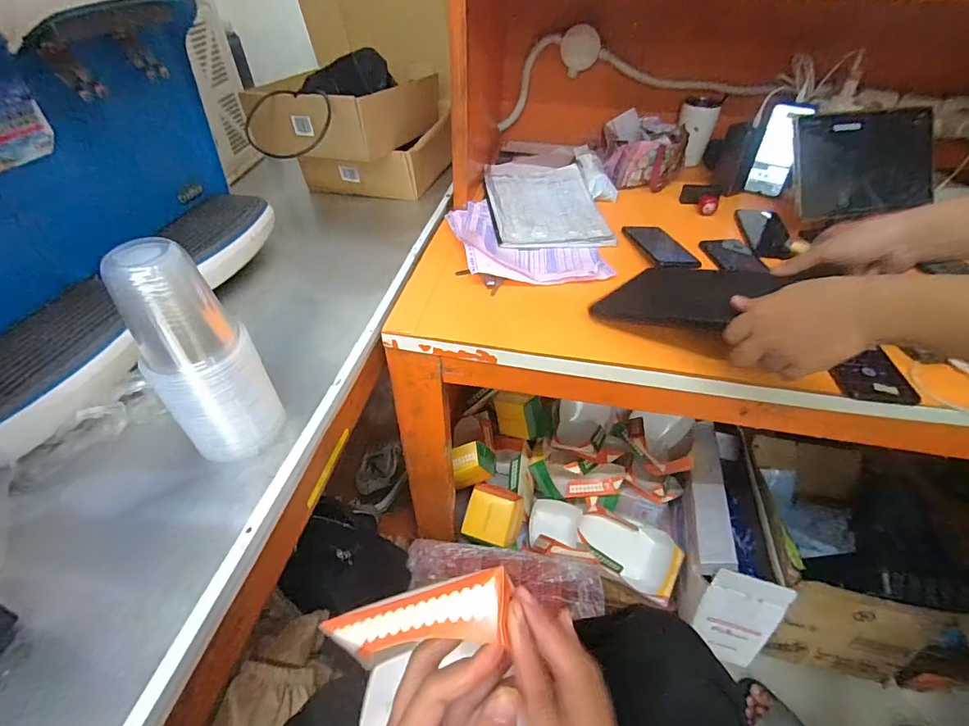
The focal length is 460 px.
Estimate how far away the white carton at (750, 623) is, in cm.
84.0
